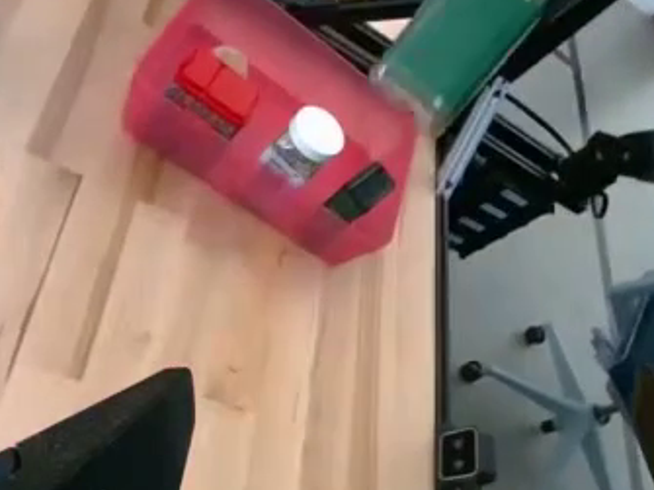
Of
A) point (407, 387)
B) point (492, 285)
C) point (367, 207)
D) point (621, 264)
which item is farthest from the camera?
point (621, 264)

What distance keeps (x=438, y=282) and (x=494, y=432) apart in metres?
1.304

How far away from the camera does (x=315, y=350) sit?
21.67 inches

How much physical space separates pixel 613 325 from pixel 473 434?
4.161 feet

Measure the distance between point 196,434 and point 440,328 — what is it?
0.967ft

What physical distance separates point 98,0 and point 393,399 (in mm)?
446

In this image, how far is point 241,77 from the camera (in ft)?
1.717

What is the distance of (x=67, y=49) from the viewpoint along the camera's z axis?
54.0 cm

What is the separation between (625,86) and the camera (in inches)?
147.27

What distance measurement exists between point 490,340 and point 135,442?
79.61 inches

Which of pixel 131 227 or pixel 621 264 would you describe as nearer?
pixel 131 227

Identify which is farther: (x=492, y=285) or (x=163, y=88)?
(x=492, y=285)

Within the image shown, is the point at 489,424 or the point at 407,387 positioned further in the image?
the point at 489,424

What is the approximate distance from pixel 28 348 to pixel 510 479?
165.5cm

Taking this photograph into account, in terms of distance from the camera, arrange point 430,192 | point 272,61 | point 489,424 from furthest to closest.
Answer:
1. point 489,424
2. point 430,192
3. point 272,61

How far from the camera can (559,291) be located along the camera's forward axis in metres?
2.369

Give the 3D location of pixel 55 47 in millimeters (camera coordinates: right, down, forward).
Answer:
(-221, -160, 535)

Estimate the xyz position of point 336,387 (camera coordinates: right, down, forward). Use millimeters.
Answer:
(9, 125, 547)

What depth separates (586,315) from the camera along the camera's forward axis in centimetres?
240.2

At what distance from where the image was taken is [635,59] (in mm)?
4050

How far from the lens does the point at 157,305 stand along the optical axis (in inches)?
19.10

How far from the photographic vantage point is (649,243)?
299.7 centimetres

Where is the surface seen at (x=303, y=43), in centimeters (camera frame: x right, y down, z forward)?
(-2.2, -19.9, 64.2)
